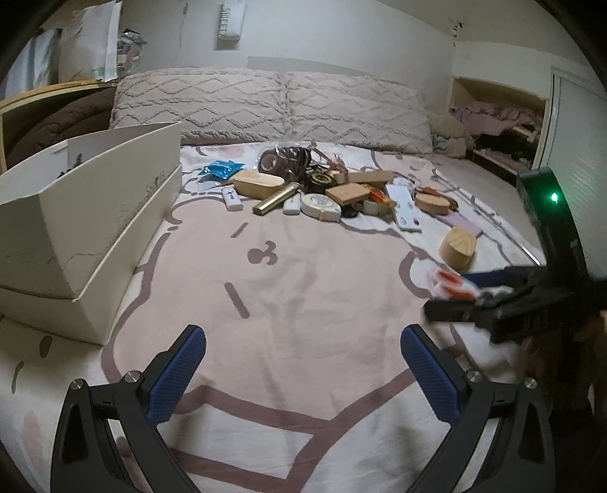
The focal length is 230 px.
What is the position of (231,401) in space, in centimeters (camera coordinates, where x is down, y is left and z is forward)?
(7.9, 3.9, 11.0)

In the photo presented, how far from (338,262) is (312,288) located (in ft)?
0.148

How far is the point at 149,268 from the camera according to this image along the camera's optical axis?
0.185m

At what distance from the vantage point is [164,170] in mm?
250

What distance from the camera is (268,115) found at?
0.682 meters

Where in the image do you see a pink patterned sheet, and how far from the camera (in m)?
[288,273], 0.202 m

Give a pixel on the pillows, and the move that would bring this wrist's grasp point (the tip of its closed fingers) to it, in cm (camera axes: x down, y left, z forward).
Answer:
[273,106], offset (-58.0, 9.6, 56.2)

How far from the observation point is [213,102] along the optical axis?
23.67 inches

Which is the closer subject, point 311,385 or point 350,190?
point 311,385

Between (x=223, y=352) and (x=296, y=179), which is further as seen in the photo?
(x=296, y=179)

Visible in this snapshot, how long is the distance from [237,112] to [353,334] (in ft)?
2.497

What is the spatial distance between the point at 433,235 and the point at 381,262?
5.23 inches

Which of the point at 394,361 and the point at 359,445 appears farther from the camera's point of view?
the point at 394,361

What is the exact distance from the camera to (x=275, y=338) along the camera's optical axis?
15.0 centimetres

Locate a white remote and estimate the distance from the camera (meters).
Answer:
(404, 205), 0.308 meters

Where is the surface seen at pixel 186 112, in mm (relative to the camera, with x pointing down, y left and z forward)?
(-479, 367, 572)

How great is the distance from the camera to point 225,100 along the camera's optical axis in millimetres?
616

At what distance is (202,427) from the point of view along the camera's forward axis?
0.307 ft

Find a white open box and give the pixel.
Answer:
(87, 224)

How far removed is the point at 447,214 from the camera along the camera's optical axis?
0.357m

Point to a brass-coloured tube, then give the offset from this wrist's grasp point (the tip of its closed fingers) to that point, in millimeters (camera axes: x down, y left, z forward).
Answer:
[276,199], offset (-116, 32, 172)

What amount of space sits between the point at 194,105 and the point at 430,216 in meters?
0.746
